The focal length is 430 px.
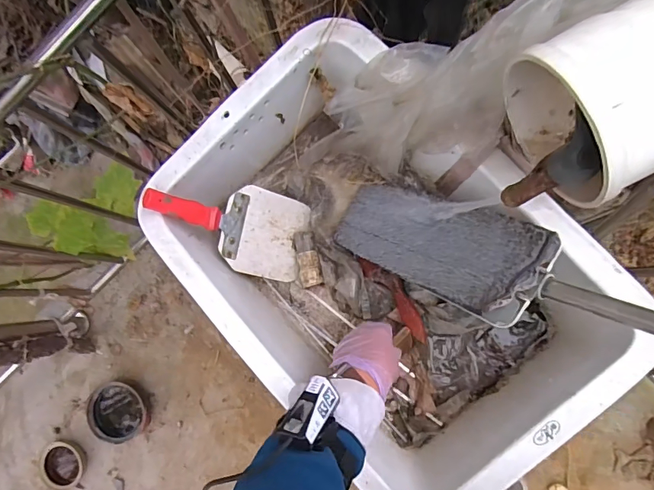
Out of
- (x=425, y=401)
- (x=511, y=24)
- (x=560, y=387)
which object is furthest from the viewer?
(x=425, y=401)

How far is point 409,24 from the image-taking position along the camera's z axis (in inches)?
27.85

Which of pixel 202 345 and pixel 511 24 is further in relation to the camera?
pixel 202 345

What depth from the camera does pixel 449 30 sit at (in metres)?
0.61

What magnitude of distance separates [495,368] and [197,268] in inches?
18.62

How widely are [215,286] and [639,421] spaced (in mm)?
1126

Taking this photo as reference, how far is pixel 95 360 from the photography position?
121.3 cm

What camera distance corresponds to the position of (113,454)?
1175 mm

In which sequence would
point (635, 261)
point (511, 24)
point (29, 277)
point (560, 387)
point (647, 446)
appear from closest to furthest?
1. point (511, 24)
2. point (560, 387)
3. point (29, 277)
4. point (647, 446)
5. point (635, 261)

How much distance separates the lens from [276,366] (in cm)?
55.0

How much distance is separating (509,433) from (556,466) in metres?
0.71

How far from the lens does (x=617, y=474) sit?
42.60 inches

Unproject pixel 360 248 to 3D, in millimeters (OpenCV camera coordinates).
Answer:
(49, 7, 663)

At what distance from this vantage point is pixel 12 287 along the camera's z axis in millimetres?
887

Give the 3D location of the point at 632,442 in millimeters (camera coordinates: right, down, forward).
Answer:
(748, 491, 1091)

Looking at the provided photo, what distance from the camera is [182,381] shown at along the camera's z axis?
1225 mm

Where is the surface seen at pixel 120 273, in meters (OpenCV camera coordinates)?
(-0.622, 0.085, 1.234)

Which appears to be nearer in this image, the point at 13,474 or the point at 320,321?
the point at 320,321

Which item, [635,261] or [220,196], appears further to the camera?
[635,261]

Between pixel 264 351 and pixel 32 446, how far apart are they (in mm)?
1152

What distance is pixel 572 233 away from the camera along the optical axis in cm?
54.0

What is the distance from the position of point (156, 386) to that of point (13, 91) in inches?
35.74

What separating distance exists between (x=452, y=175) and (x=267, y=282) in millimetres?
332
